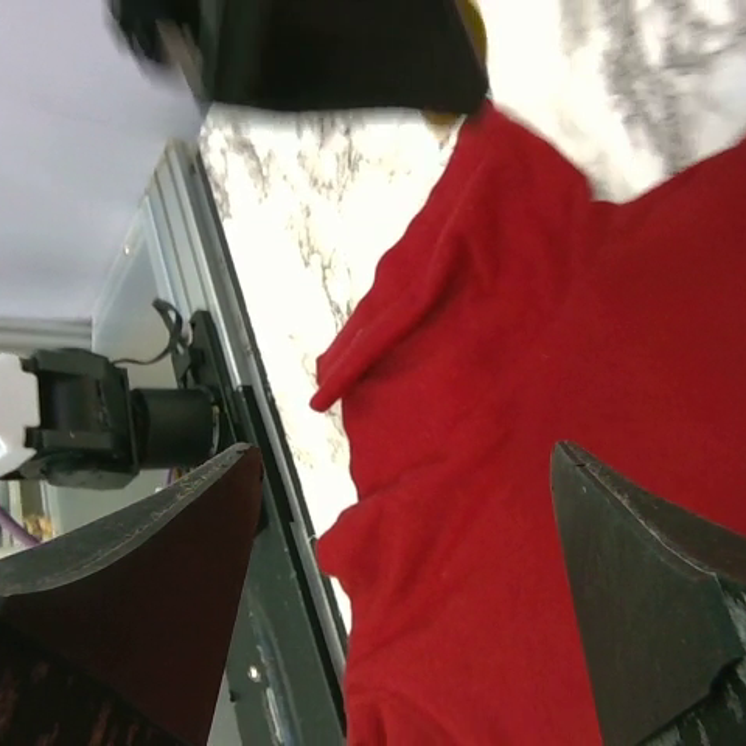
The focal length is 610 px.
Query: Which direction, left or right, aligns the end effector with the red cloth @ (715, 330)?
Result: Hmm, right.
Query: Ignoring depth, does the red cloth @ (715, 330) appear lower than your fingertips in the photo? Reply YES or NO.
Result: NO.
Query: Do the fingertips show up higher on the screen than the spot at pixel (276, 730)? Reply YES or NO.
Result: YES.
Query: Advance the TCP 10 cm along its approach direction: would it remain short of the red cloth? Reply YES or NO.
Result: NO.
